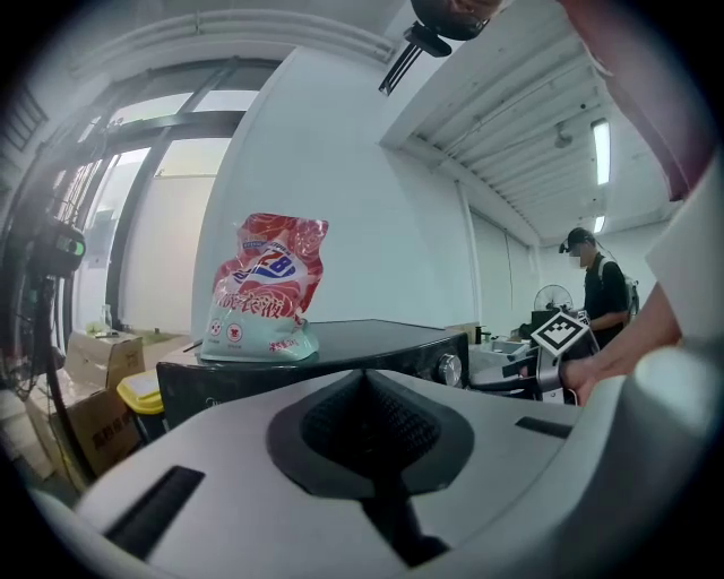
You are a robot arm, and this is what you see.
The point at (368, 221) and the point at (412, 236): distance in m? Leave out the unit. 0.43
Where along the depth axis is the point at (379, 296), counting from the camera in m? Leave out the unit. 1.19
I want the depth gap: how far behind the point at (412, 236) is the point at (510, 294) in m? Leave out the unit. 1.33
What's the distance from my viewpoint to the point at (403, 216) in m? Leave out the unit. 1.38
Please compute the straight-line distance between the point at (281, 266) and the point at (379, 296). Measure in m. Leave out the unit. 0.96
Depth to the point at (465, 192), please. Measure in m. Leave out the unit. 1.94
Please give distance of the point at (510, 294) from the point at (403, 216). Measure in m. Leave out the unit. 2.97
